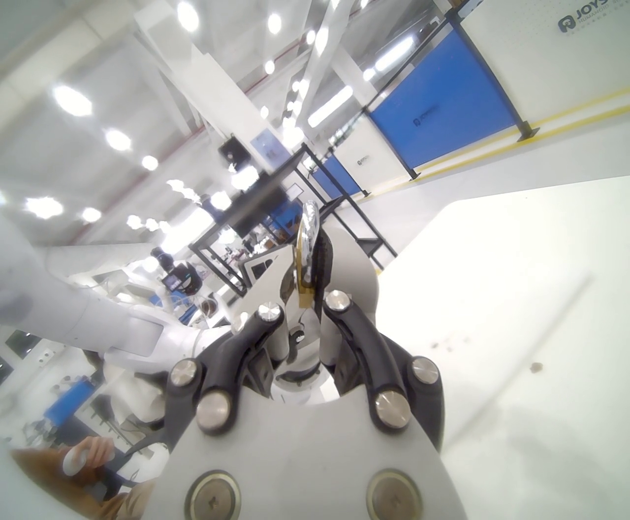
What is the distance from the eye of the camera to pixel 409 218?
2504mm

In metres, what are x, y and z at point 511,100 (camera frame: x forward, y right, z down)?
(1.790, 1.564, -1.187)

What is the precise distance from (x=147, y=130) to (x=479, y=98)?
16.829 feet

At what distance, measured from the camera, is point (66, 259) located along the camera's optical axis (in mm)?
4790

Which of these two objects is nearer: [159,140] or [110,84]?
[110,84]

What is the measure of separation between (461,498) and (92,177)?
6.02m

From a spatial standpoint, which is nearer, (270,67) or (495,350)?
(495,350)

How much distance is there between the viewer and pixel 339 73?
5.03m

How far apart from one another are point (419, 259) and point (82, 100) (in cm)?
466.3

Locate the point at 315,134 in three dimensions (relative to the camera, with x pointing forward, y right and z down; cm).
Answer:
(567.5, 0.5, -275.8)

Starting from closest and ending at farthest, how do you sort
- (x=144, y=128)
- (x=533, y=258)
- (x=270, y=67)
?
(x=533, y=258), (x=144, y=128), (x=270, y=67)

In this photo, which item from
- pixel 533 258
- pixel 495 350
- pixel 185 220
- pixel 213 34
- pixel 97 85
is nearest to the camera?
pixel 495 350

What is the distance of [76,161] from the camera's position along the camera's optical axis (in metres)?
3.64

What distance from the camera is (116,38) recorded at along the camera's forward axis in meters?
2.58

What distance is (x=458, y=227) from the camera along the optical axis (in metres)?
0.55

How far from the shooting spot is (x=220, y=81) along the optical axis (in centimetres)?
330.3

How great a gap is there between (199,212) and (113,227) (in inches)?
75.28

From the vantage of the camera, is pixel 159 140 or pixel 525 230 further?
pixel 159 140

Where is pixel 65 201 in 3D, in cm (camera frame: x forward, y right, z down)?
(408.5, -464.6, -88.5)

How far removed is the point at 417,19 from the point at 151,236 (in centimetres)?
792.4

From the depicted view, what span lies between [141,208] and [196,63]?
3.74 m

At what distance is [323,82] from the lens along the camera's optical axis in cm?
549.5

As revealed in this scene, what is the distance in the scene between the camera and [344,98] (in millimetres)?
5359
